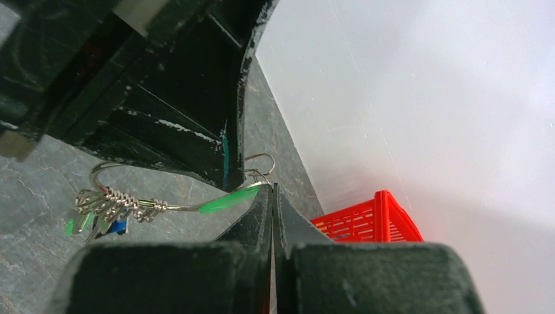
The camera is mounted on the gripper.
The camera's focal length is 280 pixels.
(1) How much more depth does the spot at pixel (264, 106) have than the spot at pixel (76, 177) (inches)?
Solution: 15.1
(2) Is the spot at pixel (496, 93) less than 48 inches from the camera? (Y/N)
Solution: Y
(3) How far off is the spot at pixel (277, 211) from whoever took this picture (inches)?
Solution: 4.1
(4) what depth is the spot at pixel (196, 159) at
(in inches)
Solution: 5.0
